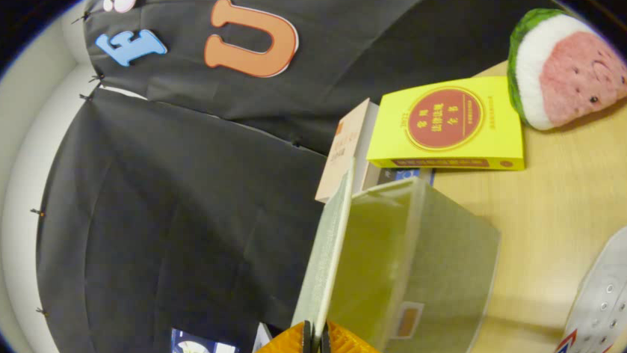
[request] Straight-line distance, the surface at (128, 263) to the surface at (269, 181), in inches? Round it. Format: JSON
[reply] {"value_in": 28}
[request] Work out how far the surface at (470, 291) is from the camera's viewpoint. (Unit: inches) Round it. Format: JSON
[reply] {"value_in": 7}
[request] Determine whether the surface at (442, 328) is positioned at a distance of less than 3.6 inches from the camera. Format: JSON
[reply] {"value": false}
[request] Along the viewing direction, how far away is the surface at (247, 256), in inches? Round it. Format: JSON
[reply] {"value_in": 34}
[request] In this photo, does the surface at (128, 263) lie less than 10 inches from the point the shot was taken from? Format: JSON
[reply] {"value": false}
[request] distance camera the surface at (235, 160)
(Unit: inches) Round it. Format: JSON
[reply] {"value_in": 36}
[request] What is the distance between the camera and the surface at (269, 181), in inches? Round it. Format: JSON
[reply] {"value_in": 37}
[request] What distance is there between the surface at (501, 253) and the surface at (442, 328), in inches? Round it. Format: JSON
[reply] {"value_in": 6}
